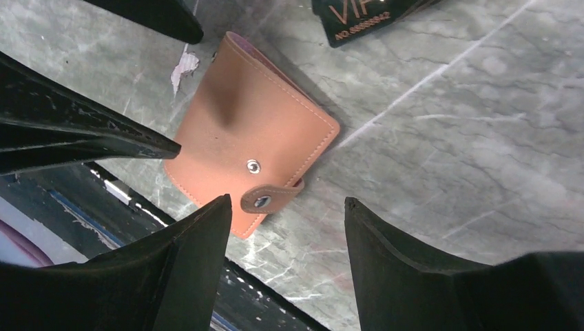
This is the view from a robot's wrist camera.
Q: Ignoring left-right and up-down, how far ahead of the fingers along the tool axis is the card holder at column 256, row 134 (centimeters)? No need to be exact.
A: Approximately 4 centimeters.
Q: Where's the card holder at column 256, row 134 relative to the claw, left or right?
A: Left for the card holder at column 256, row 134.
